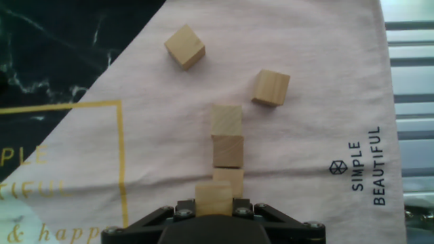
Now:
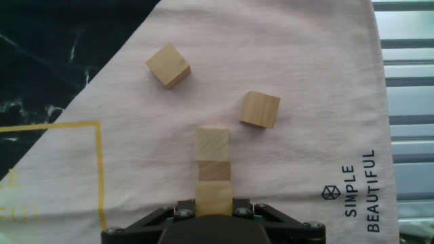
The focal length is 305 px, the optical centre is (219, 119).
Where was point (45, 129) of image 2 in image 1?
[70, 109]
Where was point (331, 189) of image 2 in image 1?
[338, 164]
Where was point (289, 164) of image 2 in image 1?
[299, 140]
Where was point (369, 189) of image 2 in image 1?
[375, 163]
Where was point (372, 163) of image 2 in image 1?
[378, 139]
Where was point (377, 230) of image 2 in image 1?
[383, 203]
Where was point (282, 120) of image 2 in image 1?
[291, 99]
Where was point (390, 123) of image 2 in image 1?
[395, 101]
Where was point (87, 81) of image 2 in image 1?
[109, 63]
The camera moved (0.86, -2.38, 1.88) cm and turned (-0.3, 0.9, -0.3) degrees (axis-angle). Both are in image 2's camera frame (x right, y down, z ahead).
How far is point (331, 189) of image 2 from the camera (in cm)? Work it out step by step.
Match in image 1: (338, 164)
Lens distortion: small
Without the rotation = (338, 164) rotated by (0.3, -0.9, 0.3) degrees = (332, 163)
Parallax in y = 163 − 189 = -26 px
Pixels from centre = 163 − 119 = 44 px
Depth = (focal length × move down − pixels from centre × move ahead) ÷ parallax = (305 × (-2.38) − 44 × 1.88) ÷ (-26) = (-725.9 − 82.72) ÷ (-26) = -808.62 ÷ (-26) = 31.1 cm
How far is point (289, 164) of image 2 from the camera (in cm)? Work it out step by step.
Match in image 1: (299, 140)
Lens distortion: small
Without the rotation = (299, 140) rotated by (0.3, -0.9, 0.3) degrees = (294, 139)
Parallax in y = 139 − 164 = -25 px
Pixels from centre = 139 − 119 = 20 px
Depth = (focal length × move down − pixels from centre × move ahead) ÷ parallax = (305 × (-2.38) − 20 × 1.88) ÷ (-25) = (-725.9 − 37.6) ÷ (-25) = -763.5 ÷ (-25) = 30.5 cm
